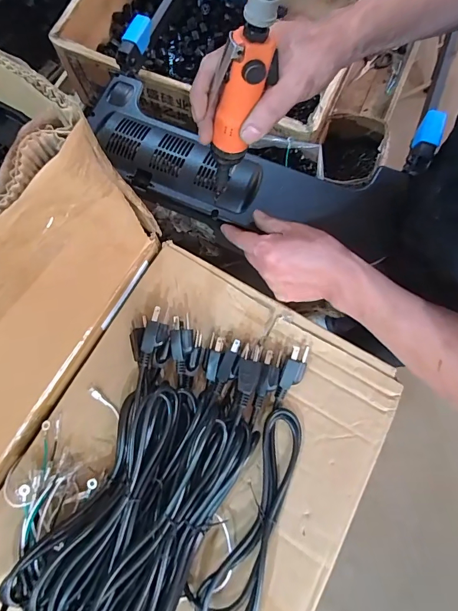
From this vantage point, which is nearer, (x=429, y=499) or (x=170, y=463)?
(x=170, y=463)

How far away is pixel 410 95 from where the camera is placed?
4.577ft

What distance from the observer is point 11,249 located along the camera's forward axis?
240 mm

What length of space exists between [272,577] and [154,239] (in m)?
0.392

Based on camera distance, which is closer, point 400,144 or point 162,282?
point 162,282

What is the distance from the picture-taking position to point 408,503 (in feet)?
5.536

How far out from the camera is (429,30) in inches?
13.72

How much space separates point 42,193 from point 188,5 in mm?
803

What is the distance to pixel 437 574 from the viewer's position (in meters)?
1.501

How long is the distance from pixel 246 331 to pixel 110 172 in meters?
0.276

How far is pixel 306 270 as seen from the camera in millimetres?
443

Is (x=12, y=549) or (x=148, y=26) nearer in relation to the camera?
(x=12, y=549)

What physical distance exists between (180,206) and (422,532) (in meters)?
1.626

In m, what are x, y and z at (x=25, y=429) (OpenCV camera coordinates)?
(-0.224, 0.125, 0.439)

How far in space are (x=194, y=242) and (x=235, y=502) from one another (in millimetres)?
331

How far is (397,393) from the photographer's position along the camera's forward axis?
486 millimetres

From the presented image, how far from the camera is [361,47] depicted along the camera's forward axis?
33.1 centimetres

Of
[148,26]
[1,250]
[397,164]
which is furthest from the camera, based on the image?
[397,164]

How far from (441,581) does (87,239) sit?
5.560 ft

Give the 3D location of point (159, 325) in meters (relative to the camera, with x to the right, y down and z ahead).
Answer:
(-0.083, 0.014, 0.454)

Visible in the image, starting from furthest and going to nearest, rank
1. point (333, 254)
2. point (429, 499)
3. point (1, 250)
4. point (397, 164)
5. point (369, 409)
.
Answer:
point (429, 499), point (397, 164), point (369, 409), point (333, 254), point (1, 250)

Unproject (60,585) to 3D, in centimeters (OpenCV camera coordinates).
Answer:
(-16.0, 25.1, 40.6)

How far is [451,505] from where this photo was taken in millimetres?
1679
